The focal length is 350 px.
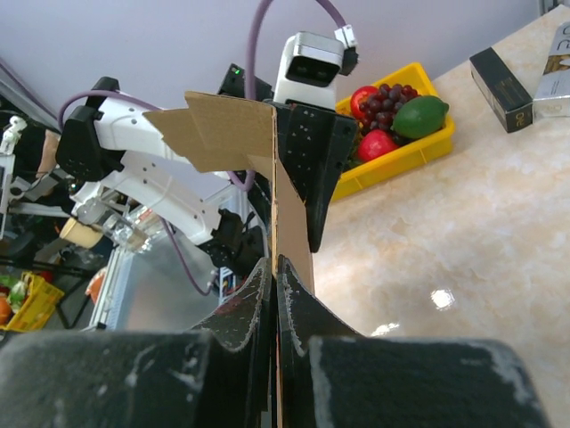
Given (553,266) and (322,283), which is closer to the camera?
(553,266)

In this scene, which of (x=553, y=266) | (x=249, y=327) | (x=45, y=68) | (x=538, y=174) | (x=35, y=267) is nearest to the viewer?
(x=249, y=327)

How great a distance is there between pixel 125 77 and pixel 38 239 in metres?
2.91

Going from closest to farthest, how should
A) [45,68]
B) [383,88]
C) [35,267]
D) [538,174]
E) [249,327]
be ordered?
[249,327], [538,174], [383,88], [45,68], [35,267]

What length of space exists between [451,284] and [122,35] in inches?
29.34

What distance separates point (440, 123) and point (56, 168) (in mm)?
738

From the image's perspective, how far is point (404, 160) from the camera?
62.2cm

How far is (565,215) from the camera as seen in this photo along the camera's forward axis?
457 millimetres

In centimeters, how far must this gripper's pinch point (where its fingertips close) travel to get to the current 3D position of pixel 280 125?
18.7

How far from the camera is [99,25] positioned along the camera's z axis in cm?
66.8

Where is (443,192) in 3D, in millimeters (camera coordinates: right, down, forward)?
(266, -42, 582)

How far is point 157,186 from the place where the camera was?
0.54 meters

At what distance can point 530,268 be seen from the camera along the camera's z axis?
0.44 metres

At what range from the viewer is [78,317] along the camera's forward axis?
264.9 centimetres

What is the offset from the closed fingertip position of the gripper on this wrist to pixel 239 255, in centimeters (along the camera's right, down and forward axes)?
(-8.5, 5.4, 52.5)

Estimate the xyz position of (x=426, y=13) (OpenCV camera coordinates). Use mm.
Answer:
(293, -421, 716)

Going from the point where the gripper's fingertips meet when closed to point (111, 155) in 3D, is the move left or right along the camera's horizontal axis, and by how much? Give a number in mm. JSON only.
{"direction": "left", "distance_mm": 236}

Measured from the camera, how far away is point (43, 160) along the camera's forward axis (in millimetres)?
676

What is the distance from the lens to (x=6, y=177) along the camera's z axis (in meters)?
0.57

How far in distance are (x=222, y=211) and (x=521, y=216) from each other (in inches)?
18.60

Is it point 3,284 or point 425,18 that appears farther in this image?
point 3,284

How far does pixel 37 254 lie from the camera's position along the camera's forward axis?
3.12m

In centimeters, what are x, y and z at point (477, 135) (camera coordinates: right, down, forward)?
(34.0, -14.4, 61.1)

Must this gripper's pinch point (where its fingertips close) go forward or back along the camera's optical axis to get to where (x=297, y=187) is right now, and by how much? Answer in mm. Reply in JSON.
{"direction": "forward", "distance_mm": 200}

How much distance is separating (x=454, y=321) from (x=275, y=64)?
60.7 centimetres

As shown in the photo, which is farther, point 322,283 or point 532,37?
point 532,37
